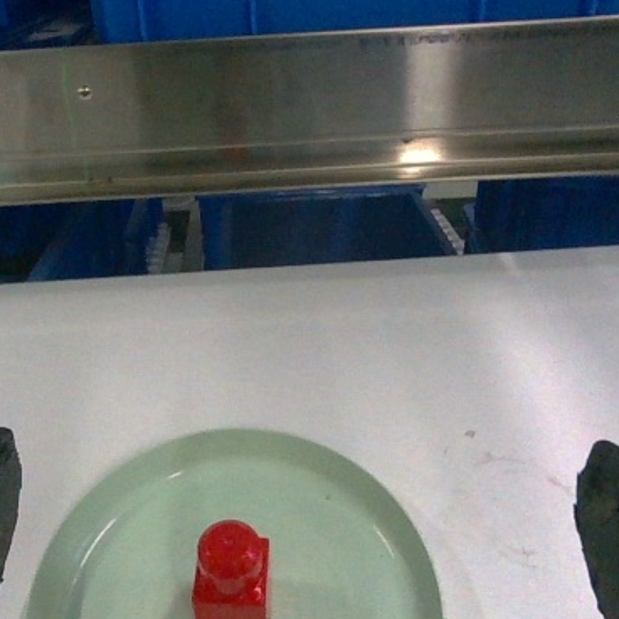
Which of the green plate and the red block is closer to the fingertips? red block
